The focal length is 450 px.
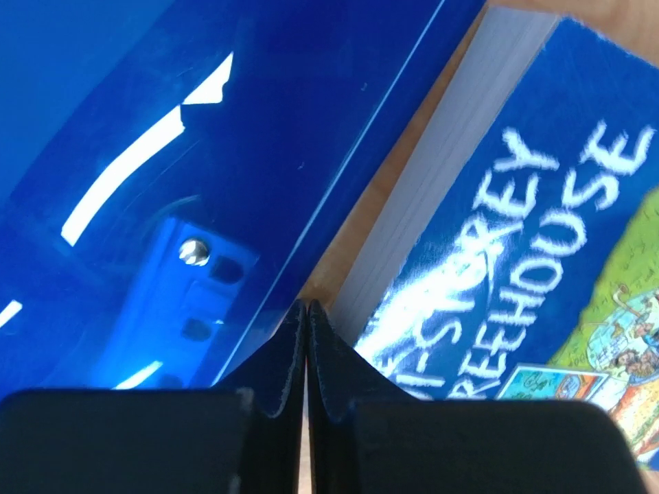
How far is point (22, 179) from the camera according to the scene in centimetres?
10.5

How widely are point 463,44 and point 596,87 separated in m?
0.034

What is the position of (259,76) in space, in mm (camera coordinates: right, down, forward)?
(-17, -41, 106)

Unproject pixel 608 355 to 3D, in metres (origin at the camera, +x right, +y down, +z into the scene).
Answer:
(0.095, 0.037, 0.155)

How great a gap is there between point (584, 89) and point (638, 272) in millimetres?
66

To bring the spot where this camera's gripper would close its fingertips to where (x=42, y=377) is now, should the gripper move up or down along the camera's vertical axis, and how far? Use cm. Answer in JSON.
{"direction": "down", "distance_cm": 2.1}

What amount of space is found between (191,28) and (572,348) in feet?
0.483

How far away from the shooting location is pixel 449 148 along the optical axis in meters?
0.112

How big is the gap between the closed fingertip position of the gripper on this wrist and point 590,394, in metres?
0.109

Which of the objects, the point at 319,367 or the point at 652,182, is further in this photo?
the point at 652,182

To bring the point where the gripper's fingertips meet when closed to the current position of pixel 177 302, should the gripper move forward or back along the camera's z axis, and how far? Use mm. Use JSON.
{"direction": "back", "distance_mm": 20}

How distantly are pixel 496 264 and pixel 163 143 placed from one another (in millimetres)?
93

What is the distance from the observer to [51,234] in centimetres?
11.3

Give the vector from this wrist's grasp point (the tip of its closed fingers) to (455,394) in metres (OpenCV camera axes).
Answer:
(0.050, 0.029, 0.001)

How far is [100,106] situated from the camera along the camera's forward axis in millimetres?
101

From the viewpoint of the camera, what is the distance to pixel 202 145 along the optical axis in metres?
0.110

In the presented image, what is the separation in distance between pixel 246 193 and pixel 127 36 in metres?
0.045

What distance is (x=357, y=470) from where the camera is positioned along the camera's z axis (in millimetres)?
33

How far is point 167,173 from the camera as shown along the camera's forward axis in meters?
0.111

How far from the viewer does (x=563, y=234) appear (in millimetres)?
121

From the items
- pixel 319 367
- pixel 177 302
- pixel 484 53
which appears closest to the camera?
pixel 319 367

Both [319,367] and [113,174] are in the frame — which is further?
[113,174]

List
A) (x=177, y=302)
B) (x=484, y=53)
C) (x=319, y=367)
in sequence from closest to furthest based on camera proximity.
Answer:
(x=319, y=367) < (x=484, y=53) < (x=177, y=302)

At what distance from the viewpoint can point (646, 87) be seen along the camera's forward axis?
0.327 ft

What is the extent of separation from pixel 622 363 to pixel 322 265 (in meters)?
0.112

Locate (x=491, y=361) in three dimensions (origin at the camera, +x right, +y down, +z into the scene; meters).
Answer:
(0.052, 0.037, 0.144)

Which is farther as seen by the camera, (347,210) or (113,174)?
(347,210)
